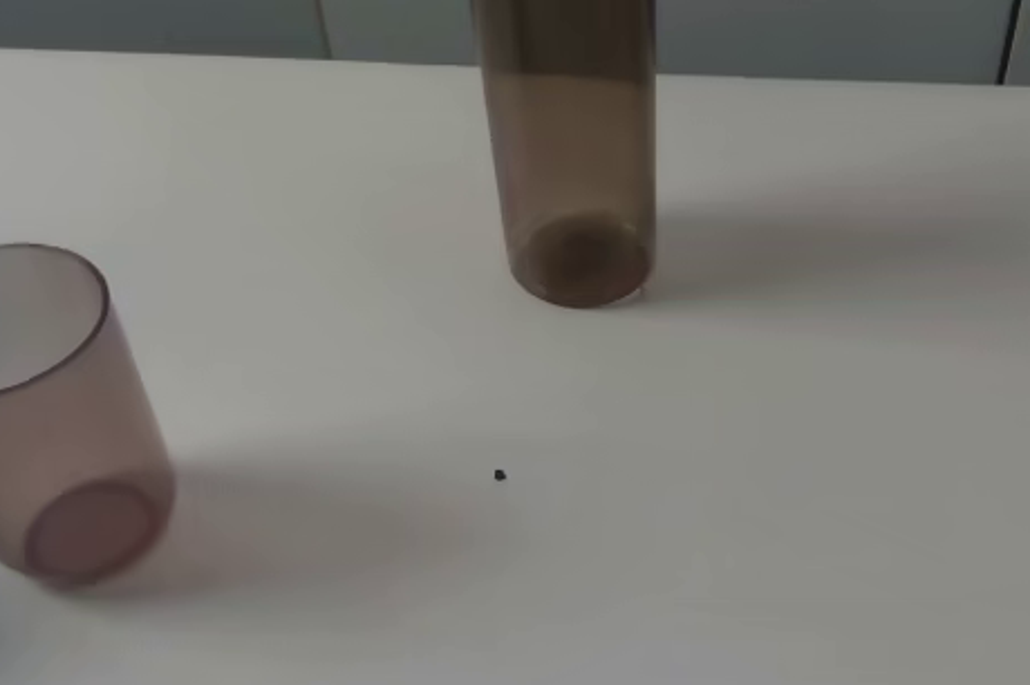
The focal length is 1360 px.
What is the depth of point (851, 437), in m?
0.481
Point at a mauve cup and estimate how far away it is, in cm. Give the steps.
Position in the image: (63, 471)
Edges: (66, 251), (66, 585)
Span in the image = 585 - 251 = 334 px
Physical span ≈ 10.3 cm
Depth = focal length * physical span / span in the image = 1360 * 10.3 / 334 = 41.9 cm
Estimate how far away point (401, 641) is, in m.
0.418
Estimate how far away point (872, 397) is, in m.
0.496
